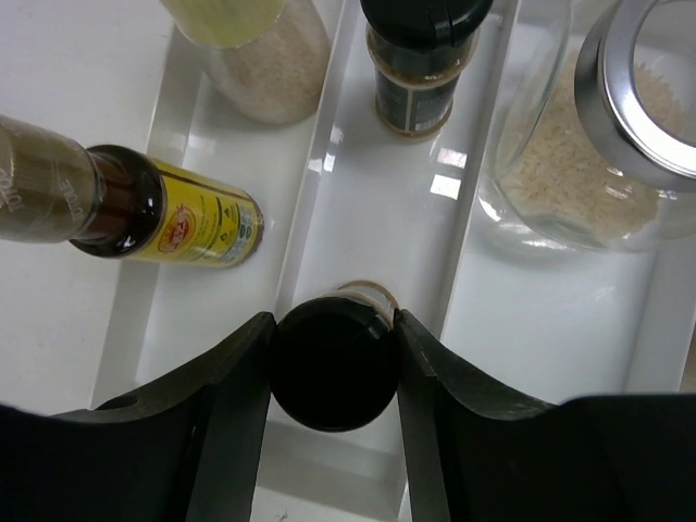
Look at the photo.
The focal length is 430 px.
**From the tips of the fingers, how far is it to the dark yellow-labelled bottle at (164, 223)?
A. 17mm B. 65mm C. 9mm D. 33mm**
B

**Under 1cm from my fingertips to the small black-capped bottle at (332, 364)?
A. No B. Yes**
A

